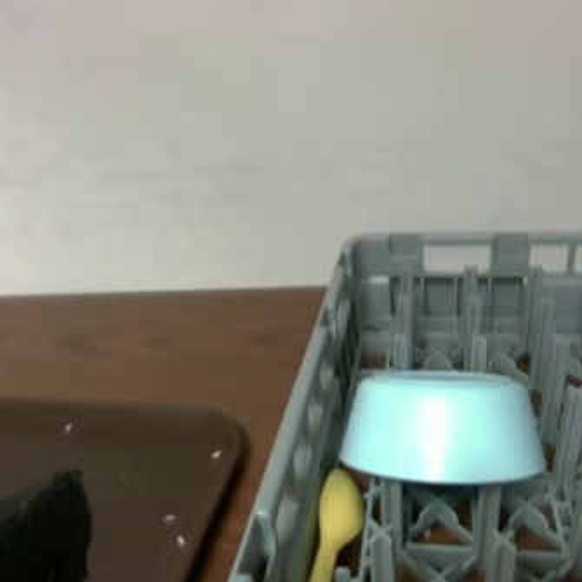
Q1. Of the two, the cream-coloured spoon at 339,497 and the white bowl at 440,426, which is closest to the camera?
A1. white bowl

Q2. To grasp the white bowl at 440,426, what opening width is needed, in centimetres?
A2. 5.6

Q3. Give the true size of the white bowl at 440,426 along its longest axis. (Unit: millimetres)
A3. 101

